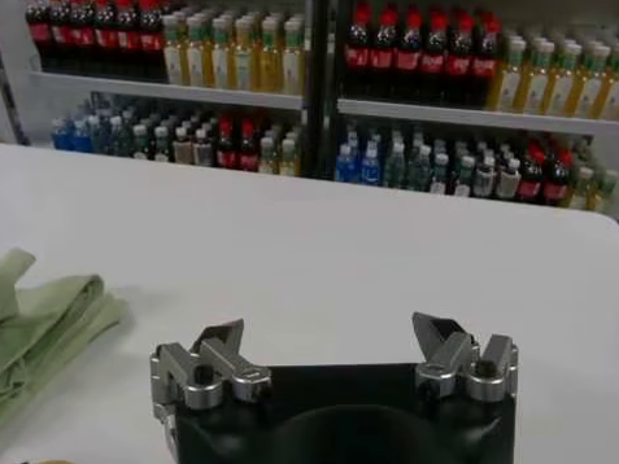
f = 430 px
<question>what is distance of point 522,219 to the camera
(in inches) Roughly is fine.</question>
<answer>Roughly 22 inches from the viewpoint.</answer>
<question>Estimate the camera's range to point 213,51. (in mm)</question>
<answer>Estimated at 1302 millimeters.</answer>
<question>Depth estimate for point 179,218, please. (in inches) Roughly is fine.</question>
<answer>21 inches from the camera.</answer>
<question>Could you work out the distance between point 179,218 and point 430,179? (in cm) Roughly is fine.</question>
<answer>~100 centimeters</answer>
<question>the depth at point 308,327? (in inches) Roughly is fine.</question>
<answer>The depth is 15 inches.</answer>
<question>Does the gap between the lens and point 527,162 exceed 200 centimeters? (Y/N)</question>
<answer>N</answer>
